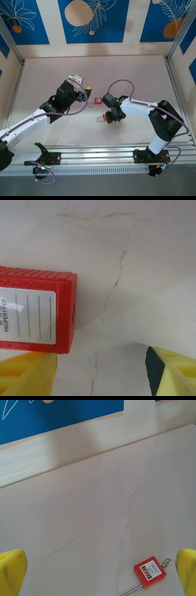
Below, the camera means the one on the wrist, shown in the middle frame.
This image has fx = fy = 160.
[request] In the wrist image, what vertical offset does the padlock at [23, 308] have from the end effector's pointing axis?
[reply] 4cm up
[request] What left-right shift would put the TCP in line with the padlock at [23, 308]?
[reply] 4cm left
